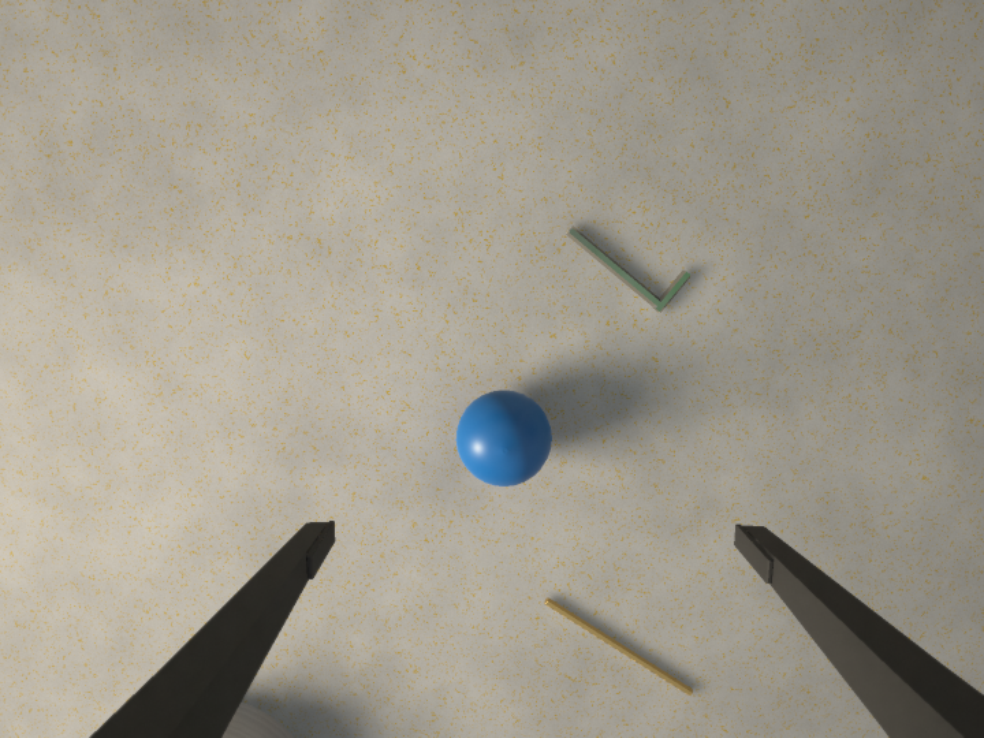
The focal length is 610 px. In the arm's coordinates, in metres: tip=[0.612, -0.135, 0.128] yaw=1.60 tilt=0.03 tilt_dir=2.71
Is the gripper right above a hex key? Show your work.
Hex key: at (626, 276)
Where the gripper would land: (520, 455)
Offset right in the picture: about 0.047 m
Offset up in the picture: about 0.069 m
Picture right, in the arm's axes = (cos(yaw), sin(yaw)) = (cos(1.60), sin(1.60)) = (-0.029, 1.000)
Picture up, in the arm's axes = (-sin(yaw), cos(yaw)) = (-1.000, -0.029)
Move = offset right * picture right + offset up * picture up = 0.047 * (-0.029, 1.000) + 0.069 * (-1.000, -0.029) = (-0.070, 0.045) m
Goal = tip + move = (0.612, -0.135) + (-0.070, 0.045) = (0.542, -0.090) m
Distance to move = sqrt((-0.070)^2 + 0.045^2) = 0.083 m
Lined up (within 0.02 m)? 0.083 >= 0.02, so no
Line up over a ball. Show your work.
Ball: at (503, 438)
Where the gripper would land: (520, 455)
Offset right in the picture: about -0.007 m
Offset up in the picture: about 0.007 m
Picture right, in the arm's axes = (cos(yaw), sin(yaw)) = (cos(1.60), sin(1.60)) = (-0.029, 1.000)
Picture up, in the arm's axes = (-sin(yaw), cos(yaw)) = (-1.000, -0.029)
Move = offset right * picture right + offset up * picture up = -0.007 * (-0.029, 1.000) + 0.007 * (-1.000, -0.029) = (-0.007, -0.007) m
Goal = tip + move = (0.612, -0.135) + (-0.007, -0.007) = (0.605, -0.142) m
Distance to move = sqrt((-0.007)^2 + (-0.007)^2) = 0.010 m
Lined up before the move (within 0.02 m)? 0.010 < 0.02, so yes
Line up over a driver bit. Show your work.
Driver bit: at (618, 647)
Where the gripper would land: (520, 455)
Offset right in the picture: about 0.049 m
Offset up in the picture: about -0.103 m
Picture right, in the arm's axes = (cos(yaw), sin(yaw)) = (cos(1.60), sin(1.60)) = (-0.029, 1.000)
Picture up, in the arm's axes = (-sin(yaw), cos(yaw)) = (-1.000, -0.029)
Move = offset right * picture right + offset up * picture up = 0.049 * (-0.029, 1.000) + (-0.103) * (-1.000, -0.029) = (0.102, 0.052) m
Goal = tip + move = (0.612, -0.135) + (0.102, 0.052) = (0.714, -0.083) m
Distance to move = sqrt(0.102^2 + 0.052^2) = 0.114 m
Lined up before the move (within 0.02 m)? 0.114 >= 0.02, so no
